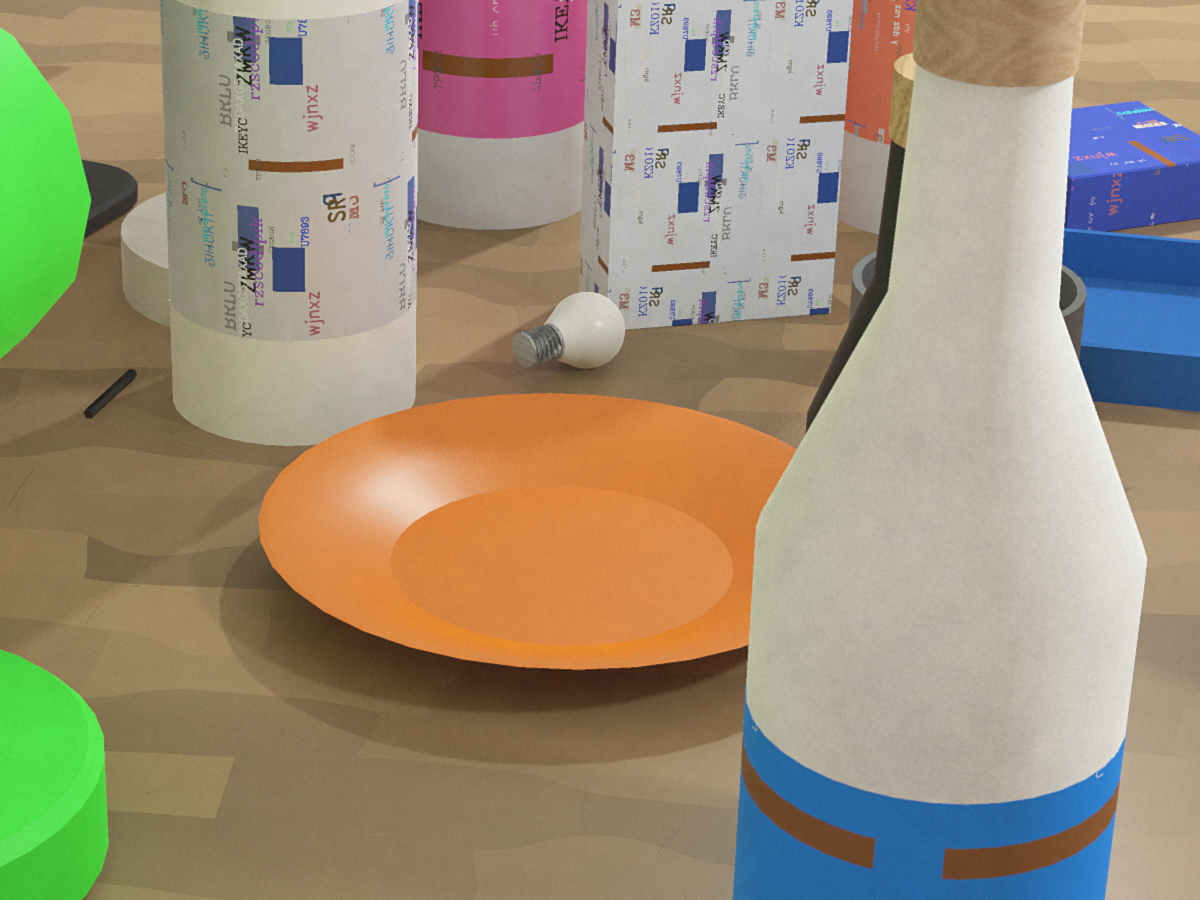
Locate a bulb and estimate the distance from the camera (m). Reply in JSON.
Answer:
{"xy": [574, 334], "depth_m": 1.088}

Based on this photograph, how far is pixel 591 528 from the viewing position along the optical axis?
0.98 m

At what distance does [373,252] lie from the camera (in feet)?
3.35

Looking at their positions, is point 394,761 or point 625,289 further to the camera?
point 625,289

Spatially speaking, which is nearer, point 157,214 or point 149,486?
point 149,486

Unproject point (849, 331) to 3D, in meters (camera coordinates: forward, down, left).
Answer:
(0.730, -0.029, -0.062)

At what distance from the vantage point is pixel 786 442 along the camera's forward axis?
105.4 cm

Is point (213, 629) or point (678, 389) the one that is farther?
point (678, 389)

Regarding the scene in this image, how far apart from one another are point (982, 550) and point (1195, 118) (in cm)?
89.3

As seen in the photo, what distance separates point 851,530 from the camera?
0.55 meters

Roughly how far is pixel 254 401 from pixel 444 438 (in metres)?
0.07

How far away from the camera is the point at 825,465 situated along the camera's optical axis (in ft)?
1.83

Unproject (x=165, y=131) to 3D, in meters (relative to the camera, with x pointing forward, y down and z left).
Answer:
(1.021, -0.110, 0.150)

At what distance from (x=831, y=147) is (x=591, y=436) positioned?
180mm

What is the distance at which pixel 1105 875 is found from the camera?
0.59 meters

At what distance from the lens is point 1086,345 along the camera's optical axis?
1.09 metres

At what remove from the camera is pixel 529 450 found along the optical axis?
101.7 cm

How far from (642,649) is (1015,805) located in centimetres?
33.6
